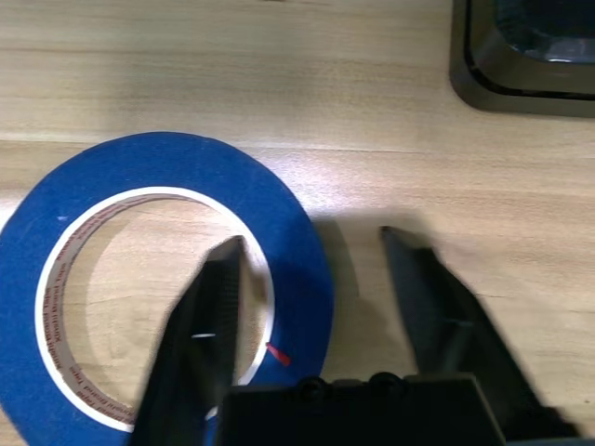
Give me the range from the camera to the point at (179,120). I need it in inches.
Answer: about 6.4 in
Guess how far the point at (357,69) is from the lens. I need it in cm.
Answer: about 16.4 cm
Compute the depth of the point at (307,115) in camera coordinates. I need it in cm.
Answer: about 16.4 cm
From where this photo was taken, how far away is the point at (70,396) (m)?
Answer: about 0.148 m
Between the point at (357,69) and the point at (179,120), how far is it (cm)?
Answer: about 8.3 cm
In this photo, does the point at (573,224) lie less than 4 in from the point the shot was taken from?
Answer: no
